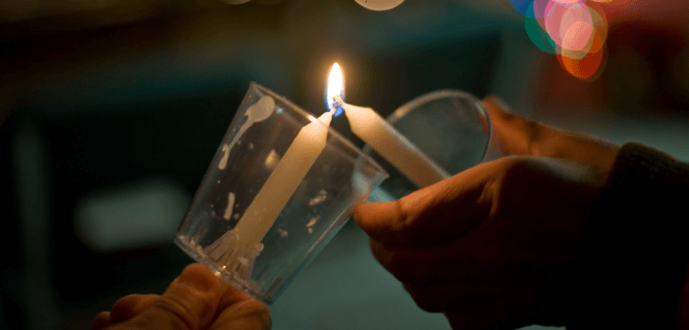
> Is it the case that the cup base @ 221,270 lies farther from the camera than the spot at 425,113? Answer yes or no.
No.
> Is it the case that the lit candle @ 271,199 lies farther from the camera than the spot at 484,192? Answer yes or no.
No.
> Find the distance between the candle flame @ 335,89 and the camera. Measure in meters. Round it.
0.22 m.
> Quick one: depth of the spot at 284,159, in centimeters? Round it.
20 cm.
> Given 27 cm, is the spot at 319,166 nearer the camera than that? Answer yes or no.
Yes.
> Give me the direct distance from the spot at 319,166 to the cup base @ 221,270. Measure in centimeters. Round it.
7 cm.
